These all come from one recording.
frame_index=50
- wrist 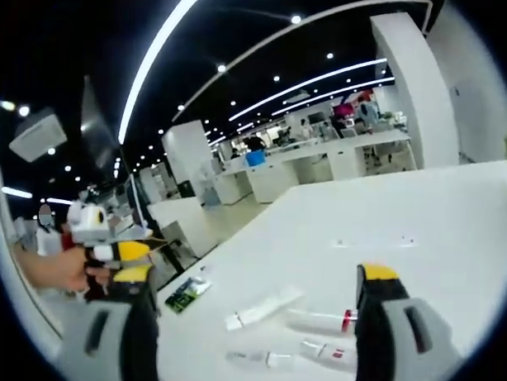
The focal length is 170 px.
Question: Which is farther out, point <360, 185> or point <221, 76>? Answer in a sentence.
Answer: It would be point <221, 76>.

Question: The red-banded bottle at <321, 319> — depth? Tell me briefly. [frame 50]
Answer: Approximately 24.9cm.

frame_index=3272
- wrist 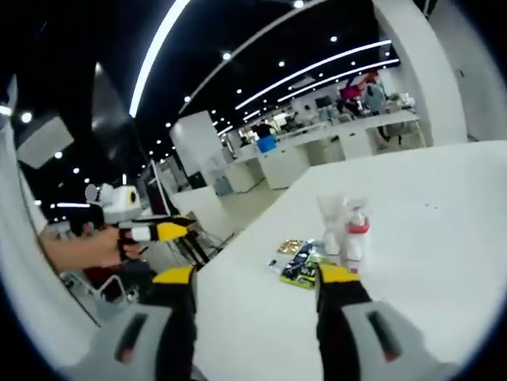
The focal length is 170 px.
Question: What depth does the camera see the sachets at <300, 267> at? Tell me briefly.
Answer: About 39.9cm from the camera.

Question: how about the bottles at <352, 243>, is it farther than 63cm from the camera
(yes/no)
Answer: no

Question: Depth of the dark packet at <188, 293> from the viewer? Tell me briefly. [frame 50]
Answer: Depth: 45.6cm.

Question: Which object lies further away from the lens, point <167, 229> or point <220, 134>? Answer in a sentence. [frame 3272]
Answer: That would be point <220, 134>.

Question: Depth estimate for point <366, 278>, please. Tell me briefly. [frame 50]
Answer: Looks like 7.4cm.

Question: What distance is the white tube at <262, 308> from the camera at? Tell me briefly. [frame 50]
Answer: Roughly 33.6cm.

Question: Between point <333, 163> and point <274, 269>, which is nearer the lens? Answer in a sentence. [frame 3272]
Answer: That's point <274, 269>.

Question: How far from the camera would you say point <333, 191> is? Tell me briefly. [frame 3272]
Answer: Maybe 70.6cm.

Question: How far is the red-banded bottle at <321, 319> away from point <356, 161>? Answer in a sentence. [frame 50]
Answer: The distance is about 216.0cm.

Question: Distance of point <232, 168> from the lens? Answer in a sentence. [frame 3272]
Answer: That's 393.1cm.

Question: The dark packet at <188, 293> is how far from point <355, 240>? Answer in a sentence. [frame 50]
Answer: I get 54.6cm.

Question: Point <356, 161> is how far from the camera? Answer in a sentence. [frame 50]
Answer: It's about 193.5cm away.

